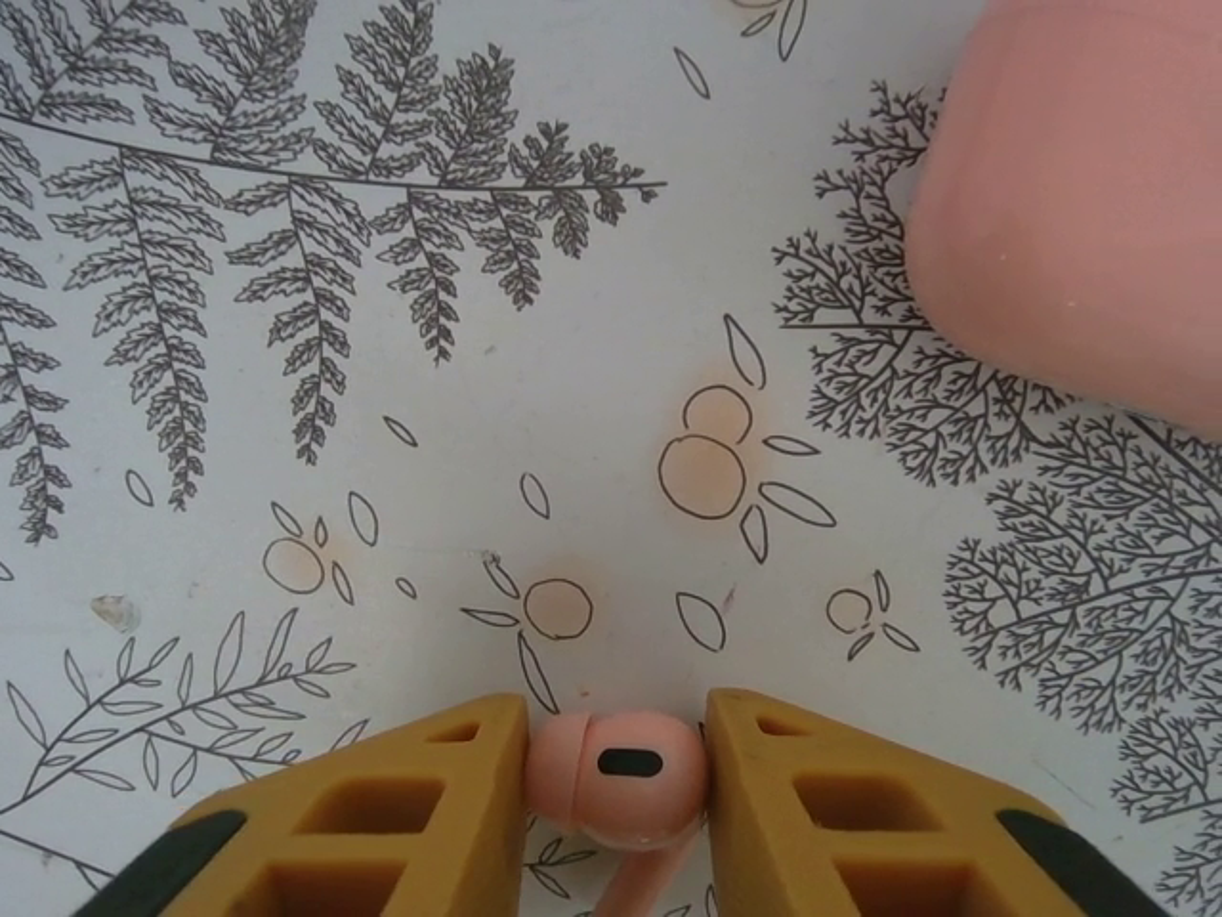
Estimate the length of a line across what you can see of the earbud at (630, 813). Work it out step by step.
True size: about 1.8 cm
Edges: (539, 813), (699, 813)
Size in pixels = 699 - 539 = 160 px
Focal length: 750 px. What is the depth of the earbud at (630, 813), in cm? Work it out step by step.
Distance from the camera = focal length * true size / size in pixels = 750 * 1.8 / 160 = 8.4 cm
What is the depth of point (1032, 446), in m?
0.090
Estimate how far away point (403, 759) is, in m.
0.074
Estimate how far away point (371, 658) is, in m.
0.096
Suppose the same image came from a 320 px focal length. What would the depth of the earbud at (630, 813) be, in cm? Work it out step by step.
Distance from the camera = focal length * true size / size in pixels = 320 * 1.8 / 160 = 3.6 cm
